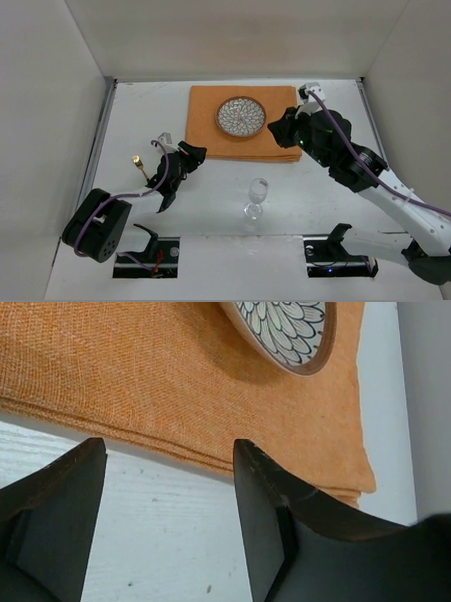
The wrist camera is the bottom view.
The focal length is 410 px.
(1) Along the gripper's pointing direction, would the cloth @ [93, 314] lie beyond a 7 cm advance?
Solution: Yes
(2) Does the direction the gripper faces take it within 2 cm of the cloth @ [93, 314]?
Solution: No
